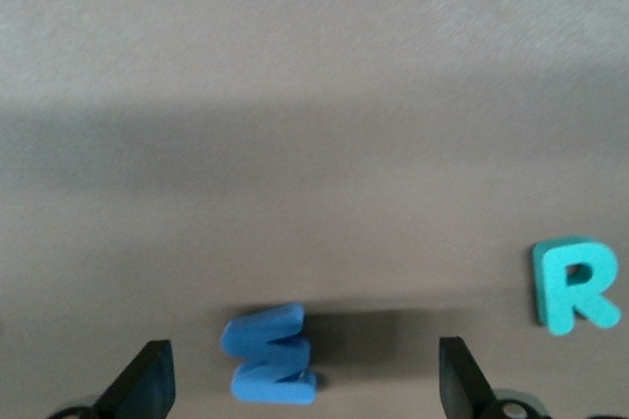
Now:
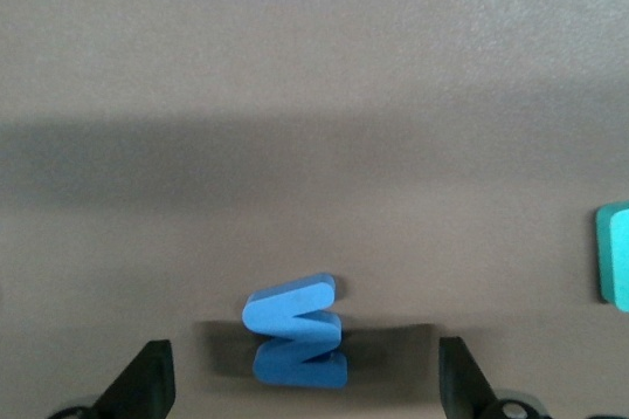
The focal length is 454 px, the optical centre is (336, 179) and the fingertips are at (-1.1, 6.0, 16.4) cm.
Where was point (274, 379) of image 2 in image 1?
[250, 398]
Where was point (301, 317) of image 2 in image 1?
[274, 342]
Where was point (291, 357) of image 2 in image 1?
[266, 377]
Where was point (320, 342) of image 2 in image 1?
[292, 363]
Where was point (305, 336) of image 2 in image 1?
[279, 359]
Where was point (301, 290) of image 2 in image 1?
[274, 319]
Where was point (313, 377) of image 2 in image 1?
[285, 395]
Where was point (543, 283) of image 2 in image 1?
[487, 309]
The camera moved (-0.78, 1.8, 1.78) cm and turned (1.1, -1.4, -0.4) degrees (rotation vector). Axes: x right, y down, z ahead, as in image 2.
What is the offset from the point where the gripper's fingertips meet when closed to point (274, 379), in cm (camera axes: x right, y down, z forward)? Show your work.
In image 1: (250, 398)
Lens distortion: small
Corrected for the turn = (250, 398) rotated by (-1.1, 1.4, 0.4) degrees = (259, 407)
Shift in y = 407 - 379 = 28 px
Pixels from centre = 407 - 179 = 228 px
Depth = (focal length · move down - pixels from centre · move ahead) / shift = (454 · 1.8 - 228 · 1.78) / 28 = (817.2 - 405.84) / 28 = 411.36 / 28 = 14.7 cm
Right of the camera = (x - centre x) · depth / focal length = (274 - 336) · 14.7 / 454 = -2.0 cm
Down from the camera = (y - centre y) · depth / focal length = (379 - 179) · 14.7 / 454 = 6.5 cm
Offset = (right, down, depth) - fingertips = (-2.0, 6.5, 14.7) - (-1.1, 6.0, 16.4) = (-0.9, 0.5, -1.7) cm
Between the fingers? yes
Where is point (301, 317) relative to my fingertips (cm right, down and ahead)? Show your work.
In image 1: (274, 342)
Lens distortion: small
Corrected for the turn = (274, 342) rotated by (-1.1, 1.4, 0.4) degrees = (284, 351)
Shift in y = 351 - 317 = 34 px
Pixels from centre = 351 - 179 = 172 px
Depth = (focal length · move down - pixels from centre · move ahead) / shift = (454 · 1.8 - 172 · 1.78) / 34 = (817.2 - 306.16) / 34 = 511.04 / 34 = 15.0 cm
Right of the camera = (x - centre x) · depth / focal length = (301 - 336) · 15.0 / 454 = -1.2 cm
Down from the camera = (y - centre y) · depth / focal length = (317 - 179) · 15.0 / 454 = 4.6 cm
Offset = (right, down, depth) - fingertips = (-1.2, 4.6, 15.0) - (-1.1, 6.0, 16.4) = (-0.1, -1.4, -1.4) cm
Between the fingers? maybe
